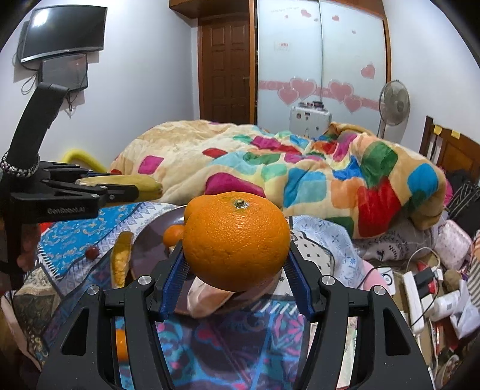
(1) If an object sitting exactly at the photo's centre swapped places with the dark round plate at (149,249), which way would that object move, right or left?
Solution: Left
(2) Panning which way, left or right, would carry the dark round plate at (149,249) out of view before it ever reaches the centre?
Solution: Right
